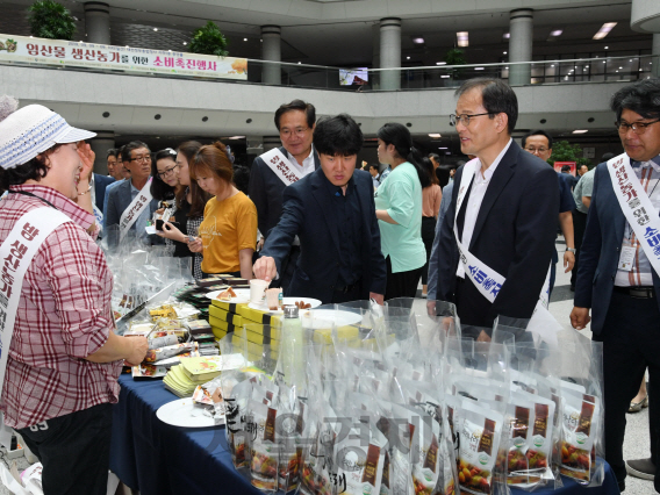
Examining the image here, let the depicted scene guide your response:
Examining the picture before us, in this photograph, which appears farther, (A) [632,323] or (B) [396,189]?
(B) [396,189]

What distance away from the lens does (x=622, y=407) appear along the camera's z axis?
212 cm

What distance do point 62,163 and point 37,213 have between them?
0.60 feet

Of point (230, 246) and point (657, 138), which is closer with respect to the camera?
point (657, 138)

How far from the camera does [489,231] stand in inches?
72.2

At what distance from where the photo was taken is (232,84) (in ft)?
43.4

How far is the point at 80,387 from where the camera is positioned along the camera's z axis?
1393 millimetres

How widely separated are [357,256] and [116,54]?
36.6 feet

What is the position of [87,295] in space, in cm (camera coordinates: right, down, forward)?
(-56, 11, 128)

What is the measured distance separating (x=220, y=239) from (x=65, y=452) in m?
1.54

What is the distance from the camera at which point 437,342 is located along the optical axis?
4.23ft

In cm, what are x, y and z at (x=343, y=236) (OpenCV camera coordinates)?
(5, -4, 227)

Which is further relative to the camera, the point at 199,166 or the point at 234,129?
the point at 234,129

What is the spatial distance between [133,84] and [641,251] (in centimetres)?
1193

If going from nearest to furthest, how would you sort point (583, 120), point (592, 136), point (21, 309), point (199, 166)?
point (21, 309)
point (199, 166)
point (583, 120)
point (592, 136)

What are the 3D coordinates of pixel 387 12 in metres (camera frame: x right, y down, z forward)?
(1.58, -6.47, 15.47)

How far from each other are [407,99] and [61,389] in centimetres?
1415

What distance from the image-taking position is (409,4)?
15293 millimetres

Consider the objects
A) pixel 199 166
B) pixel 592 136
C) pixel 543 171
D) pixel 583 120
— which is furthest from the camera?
pixel 592 136

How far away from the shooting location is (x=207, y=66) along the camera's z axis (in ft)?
41.5

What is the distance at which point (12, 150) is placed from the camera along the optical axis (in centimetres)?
132

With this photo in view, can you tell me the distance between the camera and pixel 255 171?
9.97 ft

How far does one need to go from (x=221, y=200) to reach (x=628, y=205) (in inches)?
71.5
